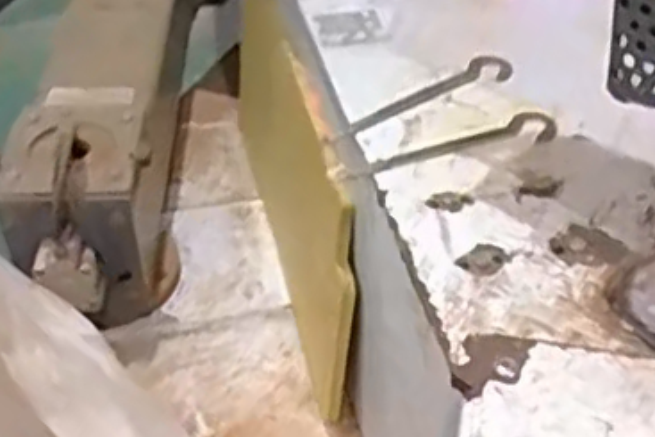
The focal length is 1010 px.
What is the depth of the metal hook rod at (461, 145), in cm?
85.7
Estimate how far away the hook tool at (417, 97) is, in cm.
90.4
